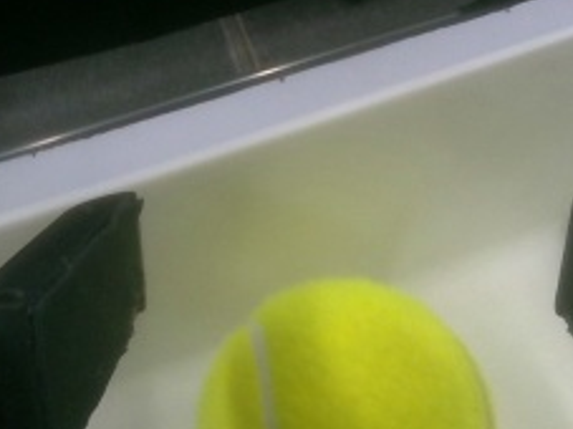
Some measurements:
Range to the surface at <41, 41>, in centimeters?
approximately 106.0 cm
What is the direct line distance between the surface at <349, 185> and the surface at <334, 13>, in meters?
approximately 1.286 m
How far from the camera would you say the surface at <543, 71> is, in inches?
approximately 5.3 in
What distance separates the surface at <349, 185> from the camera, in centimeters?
approximately 14.1 cm
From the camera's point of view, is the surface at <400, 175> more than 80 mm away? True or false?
true
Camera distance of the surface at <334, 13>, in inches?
approximately 52.2 in
